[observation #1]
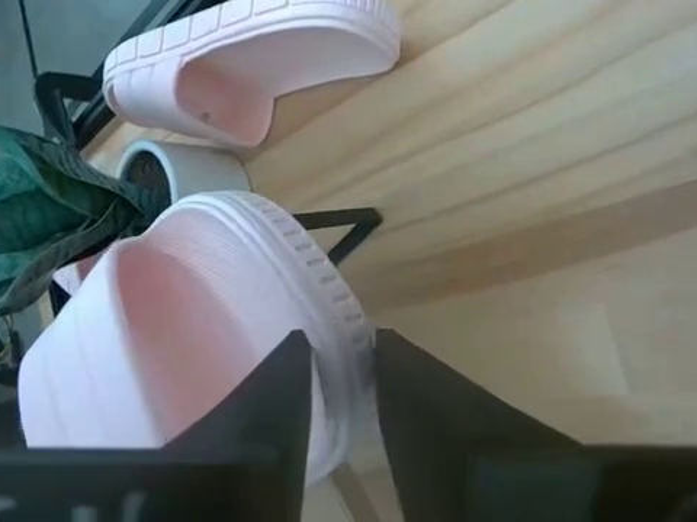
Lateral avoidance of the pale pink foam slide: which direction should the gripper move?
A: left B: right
B

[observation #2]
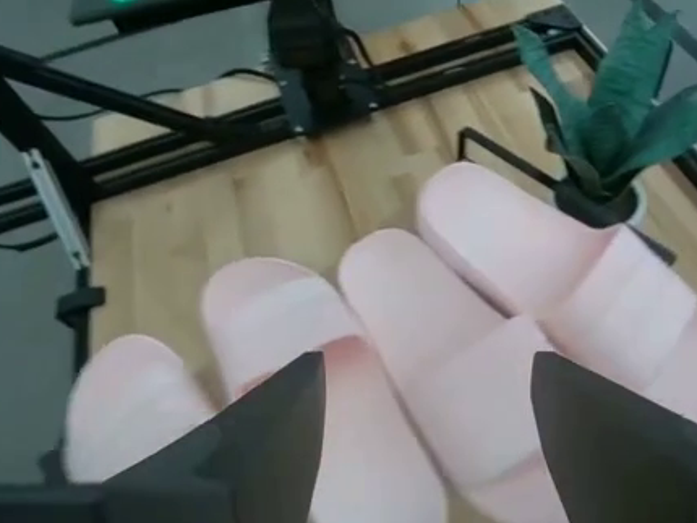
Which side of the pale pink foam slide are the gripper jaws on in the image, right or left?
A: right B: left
B

